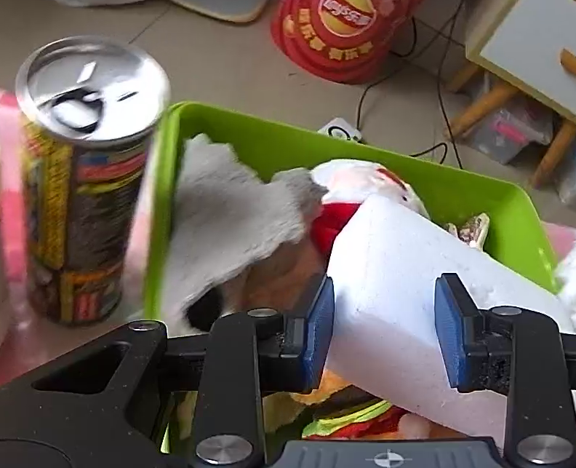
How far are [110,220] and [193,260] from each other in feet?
0.118

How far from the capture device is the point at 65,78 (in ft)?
0.571

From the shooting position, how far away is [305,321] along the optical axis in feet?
0.373

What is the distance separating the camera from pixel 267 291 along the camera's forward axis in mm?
238

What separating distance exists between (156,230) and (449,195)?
210mm

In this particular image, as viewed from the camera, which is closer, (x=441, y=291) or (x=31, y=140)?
(x=441, y=291)

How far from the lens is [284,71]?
101.3cm

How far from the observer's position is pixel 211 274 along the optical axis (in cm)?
18.6

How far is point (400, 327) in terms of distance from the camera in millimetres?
135

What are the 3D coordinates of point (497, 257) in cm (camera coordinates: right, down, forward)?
(14.9, 1.9, 37.3)

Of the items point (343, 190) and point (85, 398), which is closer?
point (85, 398)

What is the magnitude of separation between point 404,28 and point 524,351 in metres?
1.125

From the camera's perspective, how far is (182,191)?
23.9cm

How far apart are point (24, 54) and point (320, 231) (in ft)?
2.459

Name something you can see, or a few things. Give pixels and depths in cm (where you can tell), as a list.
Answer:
- white foam block (415, 291): 14.3 cm
- green bin (361, 156)

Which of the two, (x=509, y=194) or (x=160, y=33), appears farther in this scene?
(x=160, y=33)

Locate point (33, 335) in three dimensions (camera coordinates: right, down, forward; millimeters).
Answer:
(-127, 52, 246)

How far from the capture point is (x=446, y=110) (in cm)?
112.5
